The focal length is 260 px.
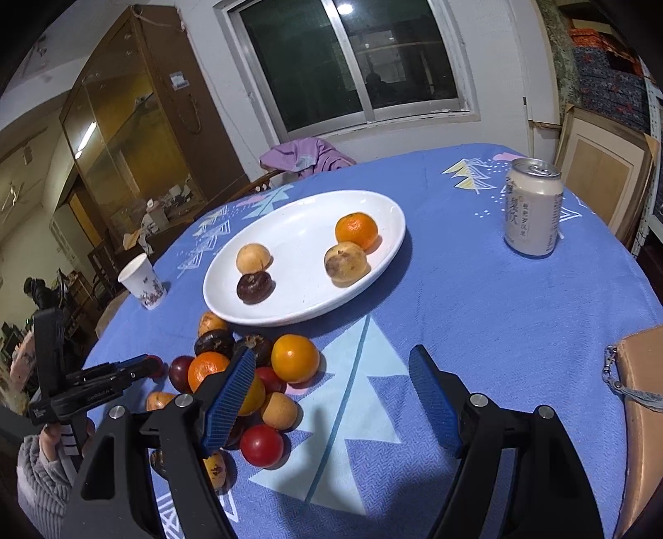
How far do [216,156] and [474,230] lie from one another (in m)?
1.382

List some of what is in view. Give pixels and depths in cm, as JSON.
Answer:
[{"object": "plate", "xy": [290, 315], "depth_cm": 20.3}, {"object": "cylindrical metal can", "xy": [532, 207], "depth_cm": 17.4}]

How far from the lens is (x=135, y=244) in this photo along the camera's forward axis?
1226 millimetres

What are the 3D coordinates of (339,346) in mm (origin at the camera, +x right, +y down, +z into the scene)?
(6, 54, 211)

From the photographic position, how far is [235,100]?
3.629 ft

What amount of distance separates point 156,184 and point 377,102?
148.2 cm

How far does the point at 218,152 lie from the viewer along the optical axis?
1203mm

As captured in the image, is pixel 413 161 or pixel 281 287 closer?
pixel 281 287

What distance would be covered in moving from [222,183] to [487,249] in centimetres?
137.5

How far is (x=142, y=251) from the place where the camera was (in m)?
1.247

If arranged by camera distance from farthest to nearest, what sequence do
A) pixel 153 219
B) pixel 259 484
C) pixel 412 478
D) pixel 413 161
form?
pixel 153 219, pixel 413 161, pixel 259 484, pixel 412 478

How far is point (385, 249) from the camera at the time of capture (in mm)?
269

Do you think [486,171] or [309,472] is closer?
[309,472]

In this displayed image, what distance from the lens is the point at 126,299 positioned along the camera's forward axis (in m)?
0.439

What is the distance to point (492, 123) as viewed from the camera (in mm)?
927

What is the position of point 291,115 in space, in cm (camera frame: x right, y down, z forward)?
(-24.9, -100.7, 128.4)

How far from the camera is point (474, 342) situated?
171 mm

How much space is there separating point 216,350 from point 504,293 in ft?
0.870
